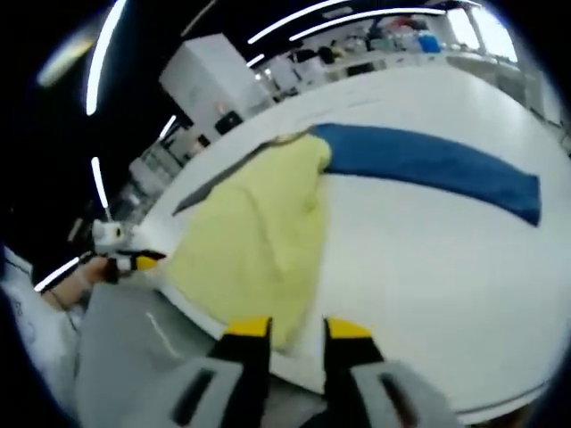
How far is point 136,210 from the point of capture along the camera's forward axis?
4.147 metres

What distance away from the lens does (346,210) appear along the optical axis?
198 mm

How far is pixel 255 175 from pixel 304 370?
35.8 centimetres

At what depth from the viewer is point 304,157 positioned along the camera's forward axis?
0.312m

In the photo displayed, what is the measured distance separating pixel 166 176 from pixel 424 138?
6.746 metres

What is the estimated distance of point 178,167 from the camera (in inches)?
209.91

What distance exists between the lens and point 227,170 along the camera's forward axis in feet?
1.733

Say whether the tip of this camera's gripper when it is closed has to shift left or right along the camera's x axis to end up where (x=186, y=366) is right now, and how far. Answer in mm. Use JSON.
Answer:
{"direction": "left", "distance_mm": 55}

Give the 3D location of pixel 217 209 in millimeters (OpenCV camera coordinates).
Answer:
(-165, -47, 377)

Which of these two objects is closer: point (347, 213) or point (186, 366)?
point (186, 366)

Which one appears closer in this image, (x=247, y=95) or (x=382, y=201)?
(x=382, y=201)

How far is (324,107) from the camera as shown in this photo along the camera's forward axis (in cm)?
49.9

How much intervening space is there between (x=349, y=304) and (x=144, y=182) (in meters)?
6.608

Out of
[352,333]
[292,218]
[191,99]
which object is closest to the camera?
[352,333]

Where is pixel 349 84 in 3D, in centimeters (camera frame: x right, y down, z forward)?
(24.8, -65.9, 62.3)

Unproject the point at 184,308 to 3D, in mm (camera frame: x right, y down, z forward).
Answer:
(-169, 119, 234)

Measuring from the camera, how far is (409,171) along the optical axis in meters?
0.181

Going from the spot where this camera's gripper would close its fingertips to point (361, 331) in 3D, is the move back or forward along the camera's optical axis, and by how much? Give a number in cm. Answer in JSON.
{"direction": "back", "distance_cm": 4.1}

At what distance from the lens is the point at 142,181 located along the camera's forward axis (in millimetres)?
4326

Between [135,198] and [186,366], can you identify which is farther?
[135,198]

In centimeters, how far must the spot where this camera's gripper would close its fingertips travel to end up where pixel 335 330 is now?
3.9

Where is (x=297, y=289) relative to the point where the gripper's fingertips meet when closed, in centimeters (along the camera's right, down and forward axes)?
(-0.8, -0.1, 3.9)

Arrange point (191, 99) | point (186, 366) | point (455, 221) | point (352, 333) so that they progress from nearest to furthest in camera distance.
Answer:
point (186, 366) < point (352, 333) < point (455, 221) < point (191, 99)

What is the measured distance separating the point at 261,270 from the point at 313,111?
55.6 centimetres

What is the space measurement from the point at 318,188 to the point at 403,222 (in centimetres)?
12.5

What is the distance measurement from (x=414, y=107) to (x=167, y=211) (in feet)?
3.201

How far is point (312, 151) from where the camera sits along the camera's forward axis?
0.310 m
